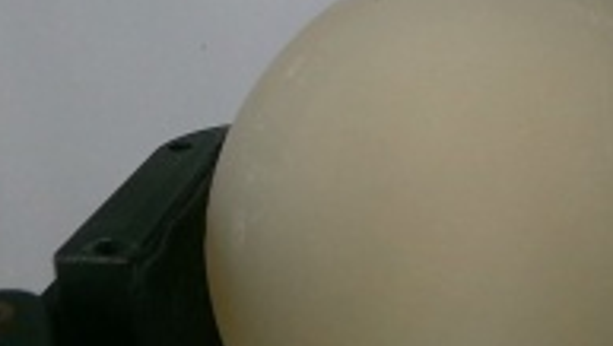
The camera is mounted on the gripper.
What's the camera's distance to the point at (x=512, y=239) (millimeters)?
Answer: ~62 millimeters
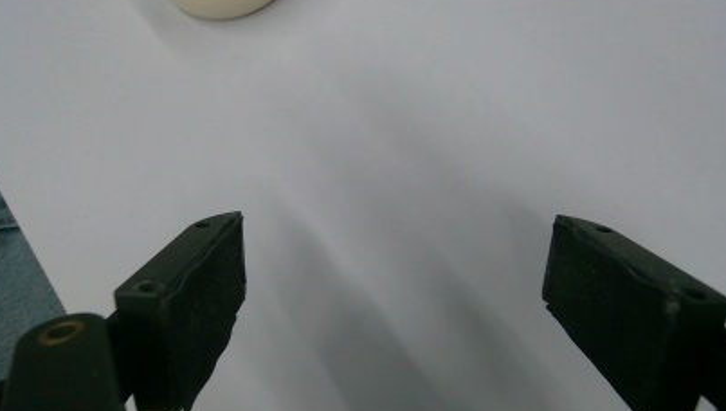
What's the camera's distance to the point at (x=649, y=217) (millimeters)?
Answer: ~138 millimeters
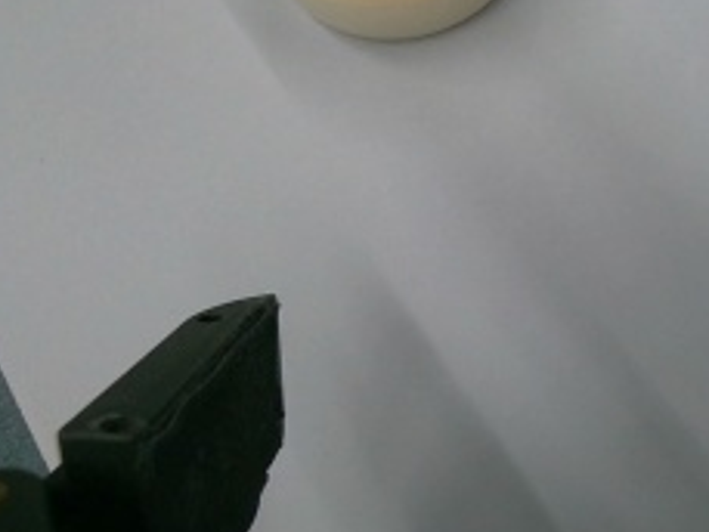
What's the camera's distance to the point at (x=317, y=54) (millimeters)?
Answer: ~166 millimeters
